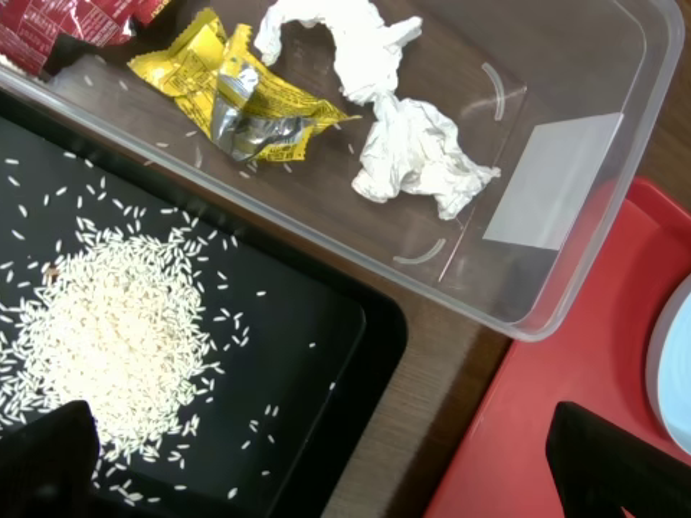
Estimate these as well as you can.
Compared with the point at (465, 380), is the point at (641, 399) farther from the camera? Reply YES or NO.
YES
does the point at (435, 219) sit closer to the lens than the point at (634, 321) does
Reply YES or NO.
YES
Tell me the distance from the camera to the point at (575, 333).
36 centimetres
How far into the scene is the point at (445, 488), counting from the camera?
33 centimetres
